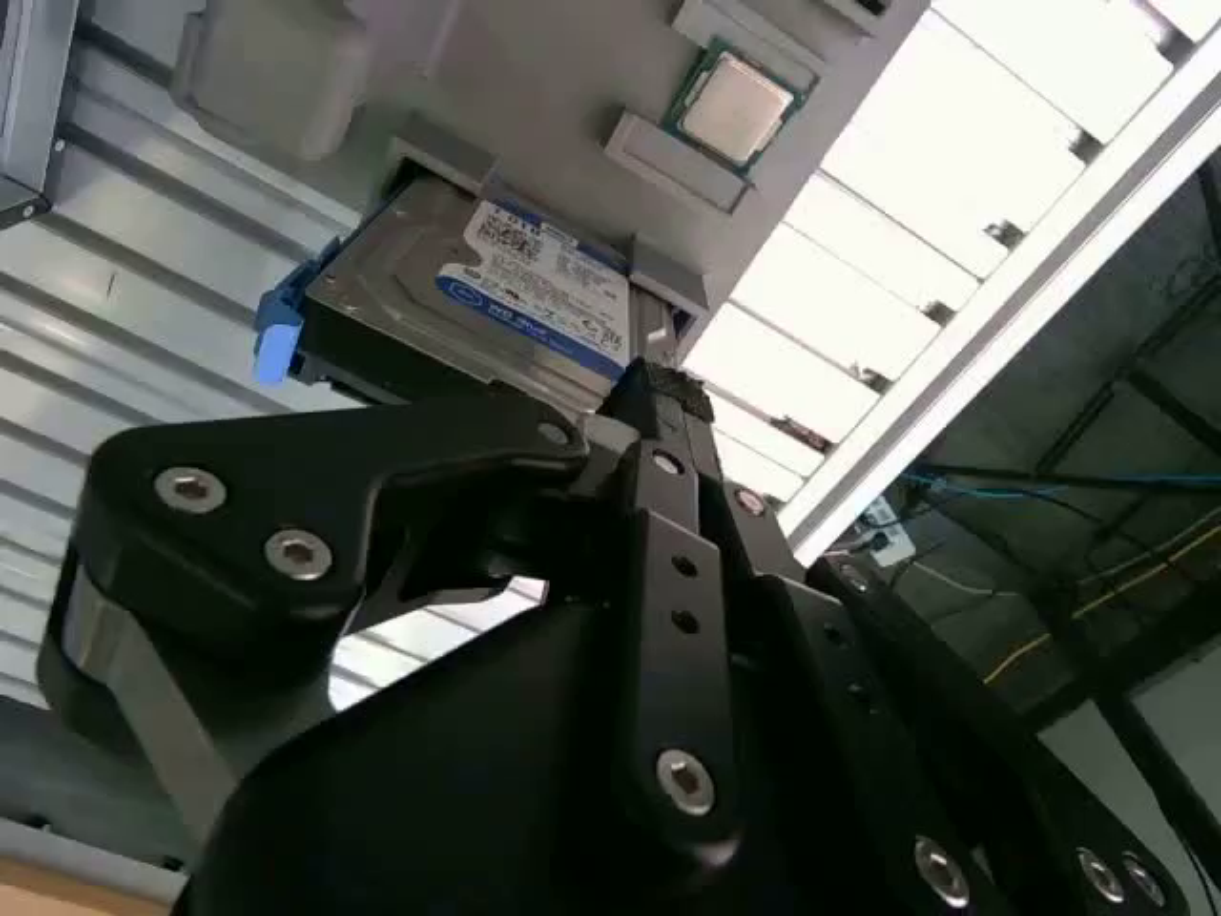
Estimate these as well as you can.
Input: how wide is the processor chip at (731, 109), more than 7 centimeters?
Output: no
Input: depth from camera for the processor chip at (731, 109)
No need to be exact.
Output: It's about 11 inches away.
